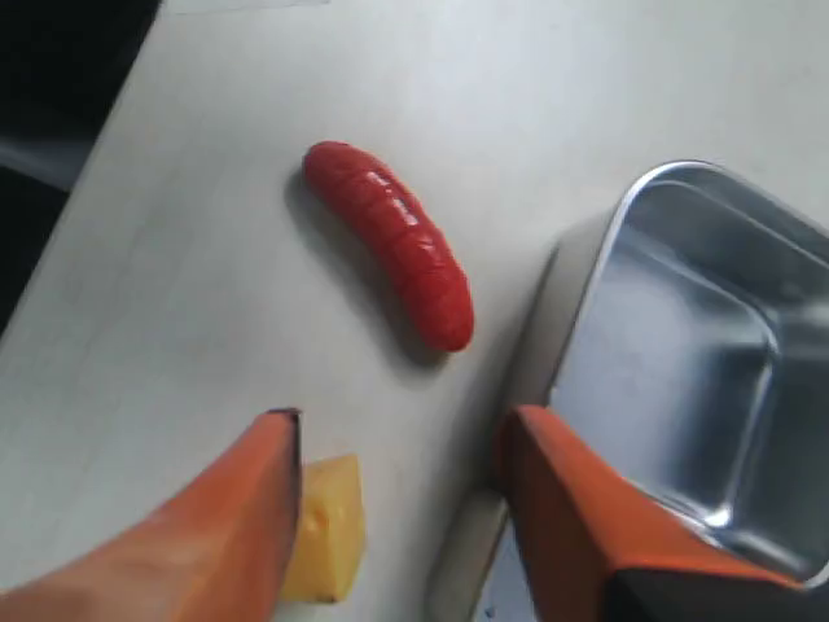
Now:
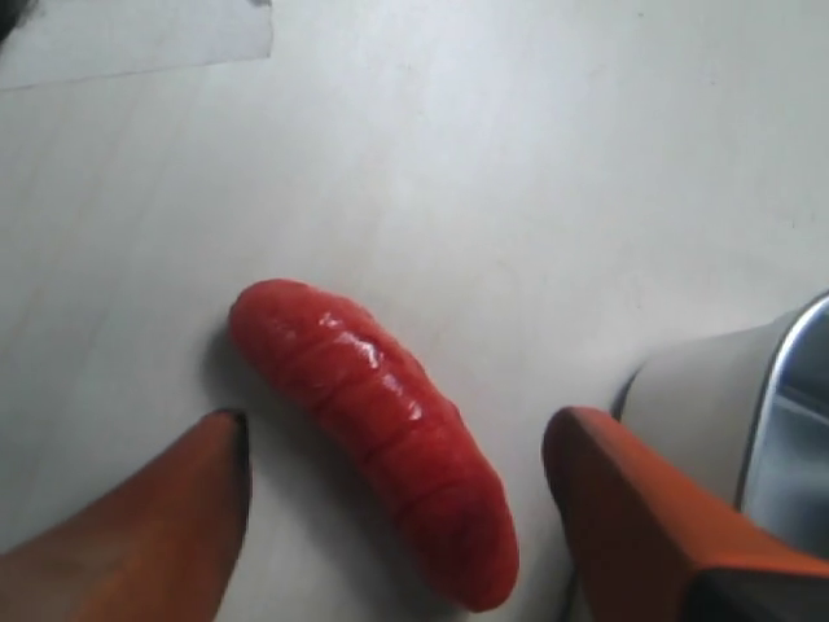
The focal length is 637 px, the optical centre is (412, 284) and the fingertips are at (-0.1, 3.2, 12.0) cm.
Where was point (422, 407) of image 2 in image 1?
[417, 219]
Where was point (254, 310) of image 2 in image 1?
[317, 157]
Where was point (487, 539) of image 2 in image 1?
[455, 303]
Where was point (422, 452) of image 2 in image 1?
[416, 245]
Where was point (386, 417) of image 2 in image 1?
[394, 224]
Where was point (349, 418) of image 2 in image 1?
[372, 224]
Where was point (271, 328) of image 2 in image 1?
[327, 167]
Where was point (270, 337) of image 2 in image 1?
[326, 172]
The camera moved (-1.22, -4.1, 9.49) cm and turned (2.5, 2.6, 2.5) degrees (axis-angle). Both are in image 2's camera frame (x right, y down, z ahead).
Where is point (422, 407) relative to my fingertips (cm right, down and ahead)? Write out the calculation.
Same point in image 1: (417, 219)
Lens distortion: small
Corrected for the turn = (417, 219) rotated by (-2.5, -2.6, -2.5) degrees = (386, 247)
Shift in y = 247 - 407 = -160 px
Pixels from centre = 247 - 284 = -37 px
Depth = (focal length * move down - pixels from centre * move ahead) / shift = (637 * (-4.1) - (-37) * 9.49) / (-160) = (-2611.7 - (-351.13)) / (-160) = -2260.57 / (-160) = 14.1 cm
Right of the camera = (x - centre x) * depth / focal length = (422 - 412) * 14.1 / 637 = 0.2 cm
Down from the camera = (y - centre y) * depth / focal length = (407 - 284) * 14.1 / 637 = 2.7 cm
Offset = (right, down, depth) - fingertips = (0.2, 2.7, 14.1) - (-0.1, 3.2, 12.0) = (0.3, -0.5, 2.1) cm
Between the fingers? no
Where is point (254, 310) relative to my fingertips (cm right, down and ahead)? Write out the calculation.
Same point in image 1: (317, 157)
Lens distortion: small
Corrected for the turn = (317, 157) rotated by (-2.5, -2.6, -2.5) degrees = (283, 190)
Shift in y = 190 - 310 = -120 px
Pixels from centre = 190 - 284 = -94 px
Depth = (focal length * move down - pixels from centre * move ahead) / shift = (637 * (-4.1) - (-94) * 9.49) / (-120) = (-2611.7 - (-892.06)) / (-120) = -1719.64 / (-120) = 14.3 cm
Right of the camera = (x - centre x) * depth / focal length = (254 - 412) * 14.3 / 637 = -3.5 cm
Down from the camera = (y - centre y) * depth / focal length = (310 - 284) * 14.3 / 637 = 0.6 cm
Offset = (right, down, depth) - fingertips = (-3.5, 0.6, 14.3) - (-0.1, 3.2, 12.0) = (-3.4, -2.6, 2.3) cm
Between the fingers? no
